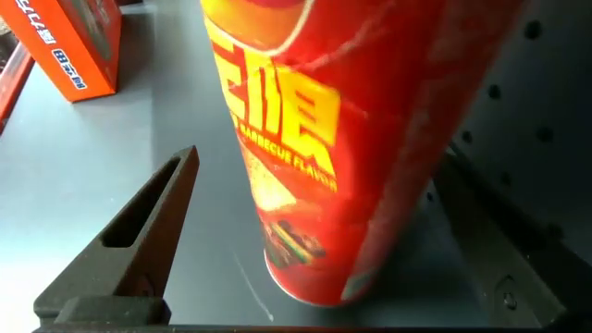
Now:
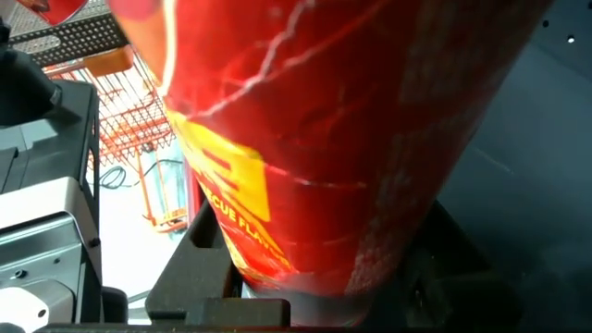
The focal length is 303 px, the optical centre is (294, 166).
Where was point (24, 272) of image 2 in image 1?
out of view
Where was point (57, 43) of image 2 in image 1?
out of view
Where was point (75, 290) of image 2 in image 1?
out of view
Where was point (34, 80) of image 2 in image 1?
out of view
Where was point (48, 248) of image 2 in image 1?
out of view
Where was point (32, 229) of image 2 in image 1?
out of view
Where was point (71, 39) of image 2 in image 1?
out of view
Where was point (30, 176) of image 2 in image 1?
out of view
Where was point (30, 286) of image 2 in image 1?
out of view
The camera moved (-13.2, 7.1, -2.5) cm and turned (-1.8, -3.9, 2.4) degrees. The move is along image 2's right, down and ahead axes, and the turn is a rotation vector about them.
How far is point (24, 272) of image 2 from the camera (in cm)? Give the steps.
Same point in image 1: out of view, so can't triangulate
Estimated depth ≈ 31.1 cm
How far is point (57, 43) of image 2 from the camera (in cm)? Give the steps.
Same point in image 1: out of view, so can't triangulate
Estimated depth ≈ 55.5 cm
